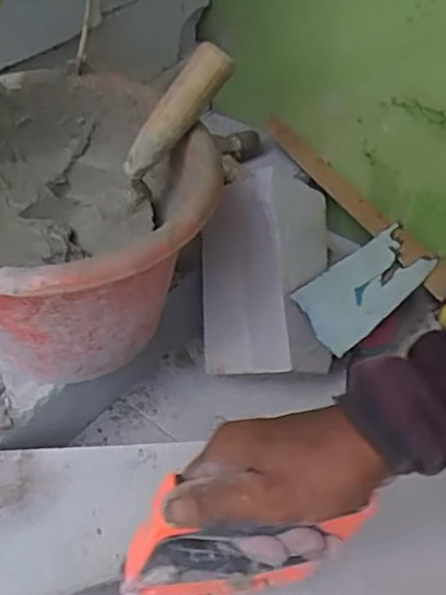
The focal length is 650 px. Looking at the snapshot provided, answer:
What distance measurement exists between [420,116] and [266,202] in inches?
9.86

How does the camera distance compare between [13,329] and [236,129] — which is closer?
[13,329]

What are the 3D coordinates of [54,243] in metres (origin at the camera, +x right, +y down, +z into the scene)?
(-0.156, -0.050, 0.594)

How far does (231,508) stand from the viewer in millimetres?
334

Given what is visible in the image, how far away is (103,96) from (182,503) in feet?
1.35

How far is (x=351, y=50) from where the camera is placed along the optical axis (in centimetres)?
77.1

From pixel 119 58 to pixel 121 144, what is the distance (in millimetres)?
198

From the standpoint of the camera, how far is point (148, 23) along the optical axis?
30.59 inches

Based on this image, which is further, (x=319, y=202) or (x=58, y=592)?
(x=319, y=202)

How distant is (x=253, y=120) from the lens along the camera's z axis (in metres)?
0.85

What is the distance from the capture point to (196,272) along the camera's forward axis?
2.336ft

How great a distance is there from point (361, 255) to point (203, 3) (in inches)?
15.26

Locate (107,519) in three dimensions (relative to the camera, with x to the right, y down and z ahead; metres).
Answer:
(-0.094, 0.179, 0.520)

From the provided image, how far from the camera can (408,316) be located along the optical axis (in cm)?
81.3

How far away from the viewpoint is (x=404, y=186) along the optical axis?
81.7 cm

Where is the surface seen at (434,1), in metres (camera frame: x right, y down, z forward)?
(0.216, -0.303, 0.685)

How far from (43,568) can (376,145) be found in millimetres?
612

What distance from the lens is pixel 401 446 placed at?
0.34 metres

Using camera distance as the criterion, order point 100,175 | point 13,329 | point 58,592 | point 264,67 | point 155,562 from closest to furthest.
point 155,562, point 58,592, point 13,329, point 100,175, point 264,67

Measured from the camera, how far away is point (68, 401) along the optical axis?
2.259ft

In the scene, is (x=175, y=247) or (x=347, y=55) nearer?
(x=175, y=247)

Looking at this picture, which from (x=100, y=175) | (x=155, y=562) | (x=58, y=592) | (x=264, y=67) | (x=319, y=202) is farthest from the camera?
(x=264, y=67)

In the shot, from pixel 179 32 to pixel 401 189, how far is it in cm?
34.3
